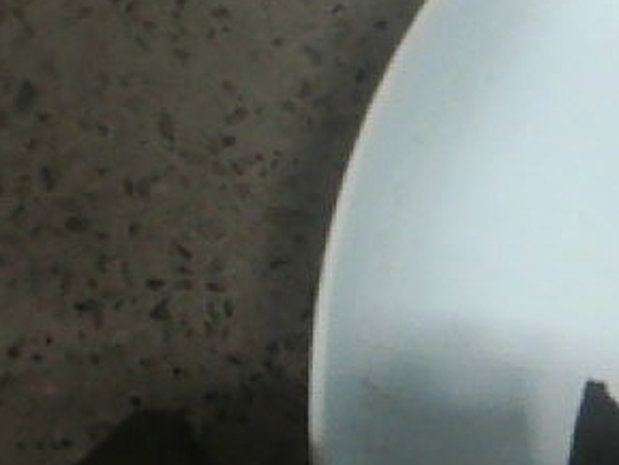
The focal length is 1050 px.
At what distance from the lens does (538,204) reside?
144 mm

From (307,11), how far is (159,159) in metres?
0.029

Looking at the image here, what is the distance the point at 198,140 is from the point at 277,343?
0.094ft

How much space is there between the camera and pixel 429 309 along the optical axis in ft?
0.449

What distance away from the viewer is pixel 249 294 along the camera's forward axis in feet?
0.452

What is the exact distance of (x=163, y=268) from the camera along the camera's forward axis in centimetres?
13.6

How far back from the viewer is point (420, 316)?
0.136 meters

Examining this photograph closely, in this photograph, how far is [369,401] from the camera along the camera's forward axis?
0.132m

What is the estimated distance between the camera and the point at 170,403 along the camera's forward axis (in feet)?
0.438

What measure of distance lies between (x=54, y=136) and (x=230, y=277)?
2.8 centimetres

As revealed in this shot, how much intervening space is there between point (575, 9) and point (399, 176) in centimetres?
3.8

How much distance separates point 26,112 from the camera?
0.447 ft

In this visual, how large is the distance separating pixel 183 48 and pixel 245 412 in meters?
0.049

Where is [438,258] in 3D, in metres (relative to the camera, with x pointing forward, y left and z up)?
(0.138, -0.017, -0.003)

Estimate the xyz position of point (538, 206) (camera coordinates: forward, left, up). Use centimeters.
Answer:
(14.4, -3.2, 0.4)

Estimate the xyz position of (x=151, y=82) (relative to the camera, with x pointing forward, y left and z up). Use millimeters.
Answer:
(140, 21, 20)

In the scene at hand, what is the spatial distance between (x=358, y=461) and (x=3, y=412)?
0.043 meters

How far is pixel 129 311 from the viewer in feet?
0.441
